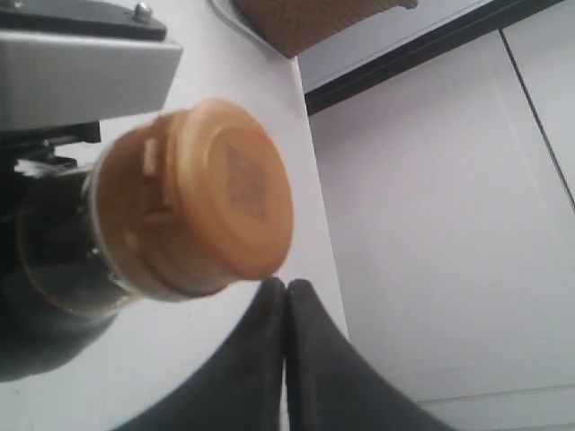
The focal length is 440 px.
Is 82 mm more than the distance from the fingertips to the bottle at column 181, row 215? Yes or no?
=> Yes
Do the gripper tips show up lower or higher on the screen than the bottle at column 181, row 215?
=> Lower
